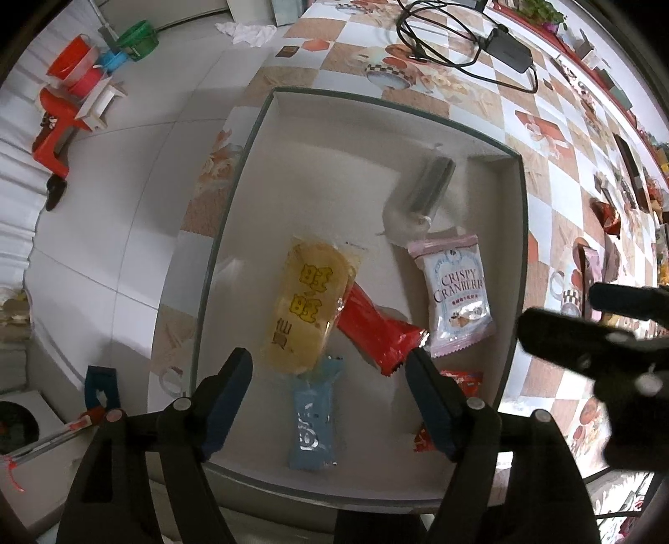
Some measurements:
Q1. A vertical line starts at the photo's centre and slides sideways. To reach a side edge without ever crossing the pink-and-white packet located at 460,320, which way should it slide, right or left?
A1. Left.

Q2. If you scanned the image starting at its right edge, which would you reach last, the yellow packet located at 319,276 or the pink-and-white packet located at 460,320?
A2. The yellow packet.

